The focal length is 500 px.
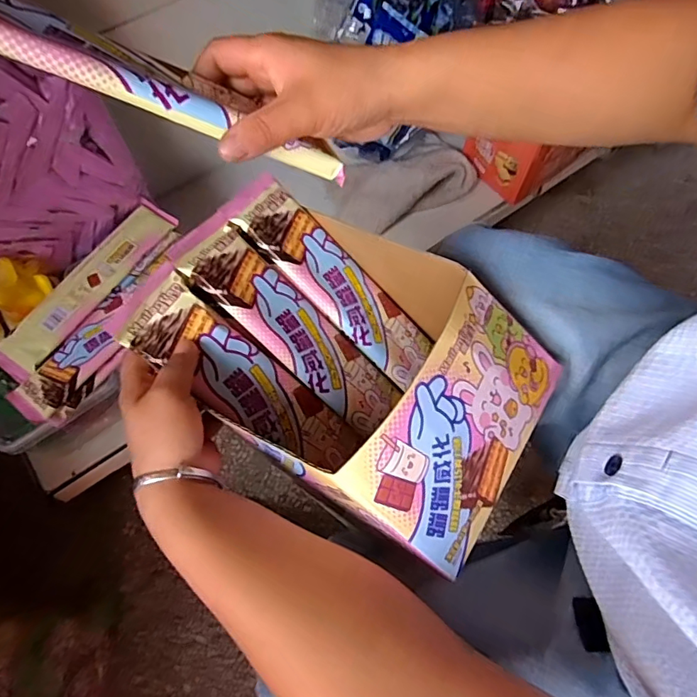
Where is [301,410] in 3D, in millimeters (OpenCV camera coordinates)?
(-36, 48, 387)

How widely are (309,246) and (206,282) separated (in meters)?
0.096

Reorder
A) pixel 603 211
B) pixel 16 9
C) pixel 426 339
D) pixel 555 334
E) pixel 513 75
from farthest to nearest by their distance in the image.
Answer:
pixel 603 211, pixel 426 339, pixel 555 334, pixel 513 75, pixel 16 9

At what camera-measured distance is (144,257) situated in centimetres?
64.2

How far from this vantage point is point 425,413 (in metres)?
0.302

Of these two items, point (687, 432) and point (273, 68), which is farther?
point (273, 68)

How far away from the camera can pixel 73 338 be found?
1.959 feet

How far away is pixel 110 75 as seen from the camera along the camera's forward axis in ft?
0.815

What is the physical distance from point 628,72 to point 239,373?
31.1 centimetres

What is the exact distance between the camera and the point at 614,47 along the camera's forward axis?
28.1 centimetres

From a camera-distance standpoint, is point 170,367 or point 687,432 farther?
point 170,367

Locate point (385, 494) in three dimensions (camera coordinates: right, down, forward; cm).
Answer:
(2.2, 8.6, 29.2)

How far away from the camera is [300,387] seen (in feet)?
1.283

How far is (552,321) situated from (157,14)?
2.014ft

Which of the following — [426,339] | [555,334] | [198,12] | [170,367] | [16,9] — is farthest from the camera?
[198,12]

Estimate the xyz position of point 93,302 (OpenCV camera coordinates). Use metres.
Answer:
(-0.315, -0.057, 0.614)

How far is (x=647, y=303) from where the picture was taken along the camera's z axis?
1.302 feet

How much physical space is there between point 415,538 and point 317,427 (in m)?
0.122

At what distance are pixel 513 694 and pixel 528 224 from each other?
901mm

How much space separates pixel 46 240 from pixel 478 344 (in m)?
0.556

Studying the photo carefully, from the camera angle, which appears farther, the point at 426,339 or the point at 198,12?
the point at 198,12

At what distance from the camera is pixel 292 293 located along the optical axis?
0.404 meters

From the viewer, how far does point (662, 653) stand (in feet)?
0.697
